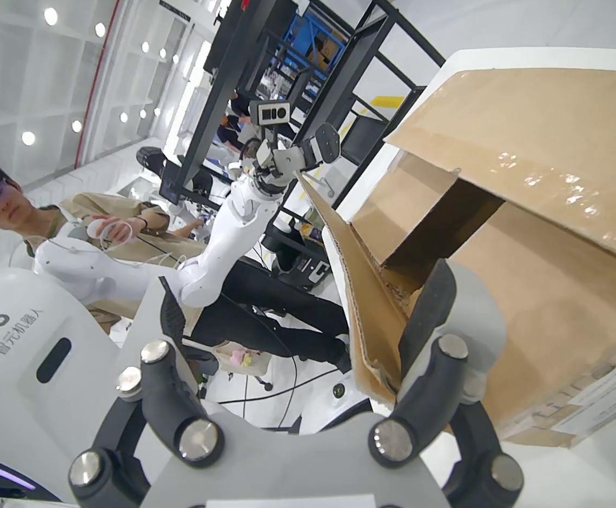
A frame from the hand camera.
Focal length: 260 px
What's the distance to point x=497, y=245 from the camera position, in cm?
17.3 cm, roughly.
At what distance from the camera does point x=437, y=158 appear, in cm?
Maybe 24.5 cm.
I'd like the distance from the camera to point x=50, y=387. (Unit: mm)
Somewhere near 326 mm.
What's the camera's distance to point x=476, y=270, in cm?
Approximately 18.0 cm.
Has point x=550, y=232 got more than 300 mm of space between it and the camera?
no
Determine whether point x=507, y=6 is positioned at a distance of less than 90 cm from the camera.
no
